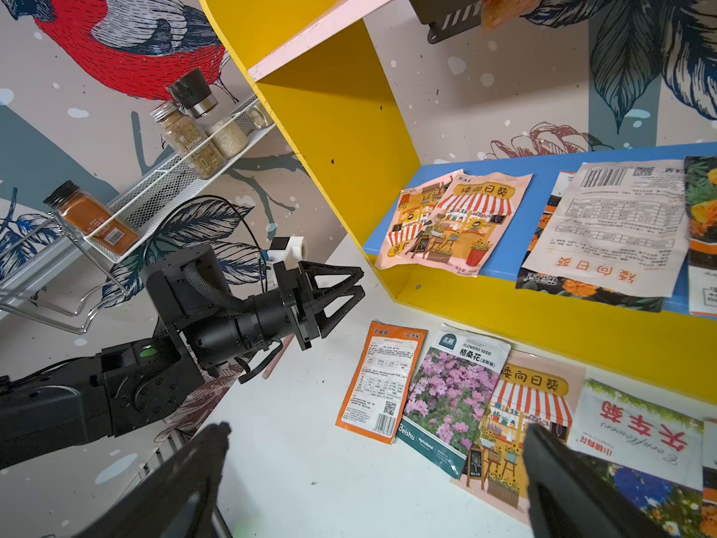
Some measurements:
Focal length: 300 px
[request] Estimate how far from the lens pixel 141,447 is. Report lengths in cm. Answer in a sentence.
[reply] The camera is 62.9 cm from pixel 141,447.
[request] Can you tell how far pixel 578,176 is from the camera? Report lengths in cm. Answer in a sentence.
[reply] I'd estimate 34.6 cm.
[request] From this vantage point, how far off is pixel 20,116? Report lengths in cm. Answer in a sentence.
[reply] It's 46.4 cm away.
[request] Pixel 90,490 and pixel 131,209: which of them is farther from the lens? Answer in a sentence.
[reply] My answer is pixel 90,490.
